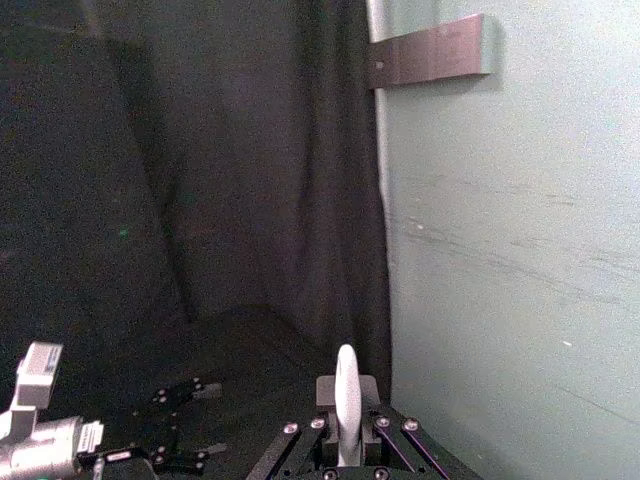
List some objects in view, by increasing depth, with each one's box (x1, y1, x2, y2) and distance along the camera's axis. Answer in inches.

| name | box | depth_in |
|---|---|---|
| brown metal bracket | [368, 14, 494, 89] | 24.8 |
| black curtain | [1, 0, 391, 396] | 32.2 |

